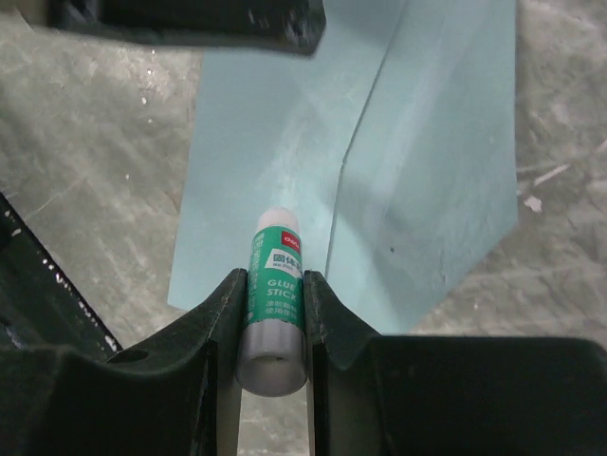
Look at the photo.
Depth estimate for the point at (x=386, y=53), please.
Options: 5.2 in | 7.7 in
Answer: 7.7 in
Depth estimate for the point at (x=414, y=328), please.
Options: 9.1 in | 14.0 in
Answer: 9.1 in
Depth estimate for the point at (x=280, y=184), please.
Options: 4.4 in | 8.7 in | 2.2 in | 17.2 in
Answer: 8.7 in
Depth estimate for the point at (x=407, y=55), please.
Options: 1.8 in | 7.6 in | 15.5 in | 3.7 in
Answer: 7.6 in
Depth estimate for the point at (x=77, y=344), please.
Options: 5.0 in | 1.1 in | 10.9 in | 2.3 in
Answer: 10.9 in
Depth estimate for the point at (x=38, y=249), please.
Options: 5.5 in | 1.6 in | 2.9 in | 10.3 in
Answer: 10.3 in
